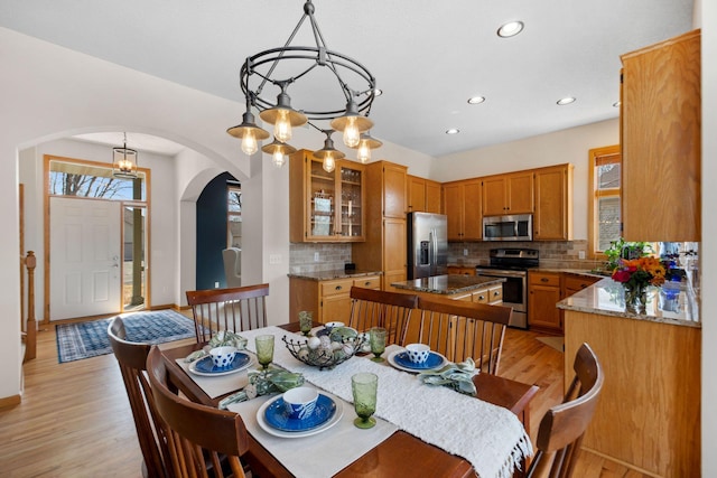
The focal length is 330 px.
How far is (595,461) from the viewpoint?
191cm

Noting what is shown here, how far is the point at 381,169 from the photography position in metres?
4.47

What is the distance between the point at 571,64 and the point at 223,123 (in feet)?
11.1

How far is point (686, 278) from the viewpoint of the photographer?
3.11m

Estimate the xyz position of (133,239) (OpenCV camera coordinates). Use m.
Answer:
(-4.07, 0.00, 5.97)

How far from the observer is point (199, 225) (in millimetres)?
6297

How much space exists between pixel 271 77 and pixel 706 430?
3.83 metres

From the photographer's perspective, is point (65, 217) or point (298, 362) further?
point (65, 217)

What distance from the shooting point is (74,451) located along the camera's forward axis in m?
2.04

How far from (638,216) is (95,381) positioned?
440 cm

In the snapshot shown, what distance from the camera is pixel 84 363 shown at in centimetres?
346

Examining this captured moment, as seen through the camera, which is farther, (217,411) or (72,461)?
(72,461)

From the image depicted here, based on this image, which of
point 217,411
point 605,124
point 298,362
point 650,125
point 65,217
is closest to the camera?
point 217,411

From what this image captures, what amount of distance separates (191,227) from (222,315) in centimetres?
180

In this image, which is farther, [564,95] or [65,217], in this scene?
[65,217]

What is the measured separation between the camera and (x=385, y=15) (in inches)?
87.6

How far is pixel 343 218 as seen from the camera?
14.5 ft

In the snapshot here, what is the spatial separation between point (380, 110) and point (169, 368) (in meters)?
3.44

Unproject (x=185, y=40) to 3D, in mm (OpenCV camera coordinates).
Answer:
(-1320, -1512, 2510)

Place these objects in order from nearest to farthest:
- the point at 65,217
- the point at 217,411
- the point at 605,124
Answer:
the point at 217,411 < the point at 605,124 < the point at 65,217

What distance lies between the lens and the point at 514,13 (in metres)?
2.22

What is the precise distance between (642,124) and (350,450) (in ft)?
7.15

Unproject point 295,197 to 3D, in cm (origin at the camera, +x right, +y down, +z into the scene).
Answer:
(-75, -49, 390)
